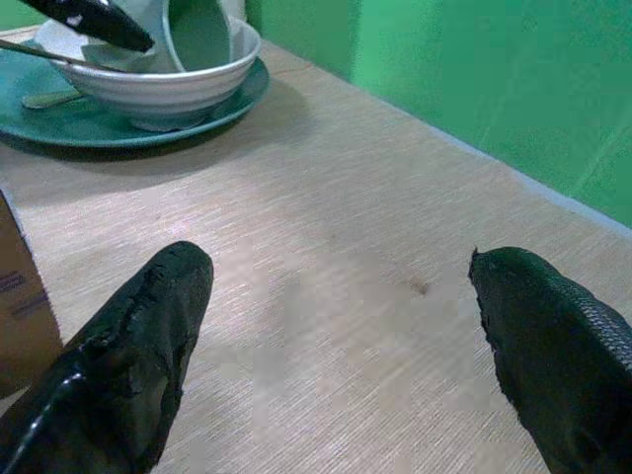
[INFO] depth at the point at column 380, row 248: 25.7 cm
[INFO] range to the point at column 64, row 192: 27.3 cm
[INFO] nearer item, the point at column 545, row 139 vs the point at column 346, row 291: The point at column 346, row 291
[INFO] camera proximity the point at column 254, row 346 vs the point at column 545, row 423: The point at column 545, row 423
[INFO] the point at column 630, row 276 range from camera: 25.1 cm
